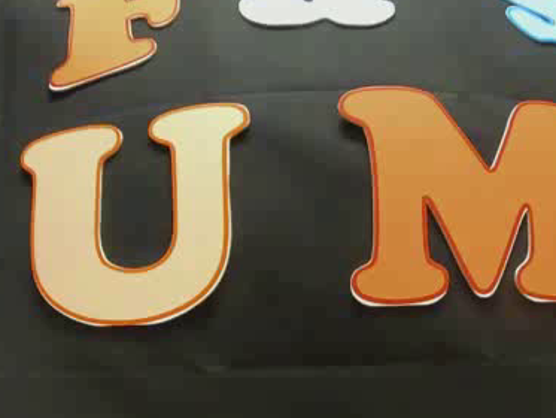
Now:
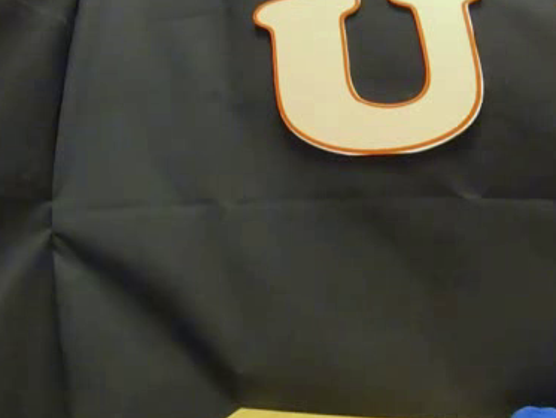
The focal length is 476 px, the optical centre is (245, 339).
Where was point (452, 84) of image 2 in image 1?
[198, 242]
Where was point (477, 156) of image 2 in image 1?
[221, 323]
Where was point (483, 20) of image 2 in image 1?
[246, 156]
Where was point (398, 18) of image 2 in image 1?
[156, 160]
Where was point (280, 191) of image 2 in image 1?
[27, 357]
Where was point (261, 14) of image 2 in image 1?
[28, 154]
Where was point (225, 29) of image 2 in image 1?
[1, 166]
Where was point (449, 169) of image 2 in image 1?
[193, 338]
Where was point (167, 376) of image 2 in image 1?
out of view
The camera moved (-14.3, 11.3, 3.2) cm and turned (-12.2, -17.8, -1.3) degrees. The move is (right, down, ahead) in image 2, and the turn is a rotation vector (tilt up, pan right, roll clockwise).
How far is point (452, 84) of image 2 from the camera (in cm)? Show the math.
In image 1: (198, 242)
Lens distortion: too large to triangulate
Estimated depth: about 48.7 cm
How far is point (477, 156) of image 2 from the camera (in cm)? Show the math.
In image 1: (221, 323)
Lens distortion: too large to triangulate
Estimated depth: about 50.3 cm
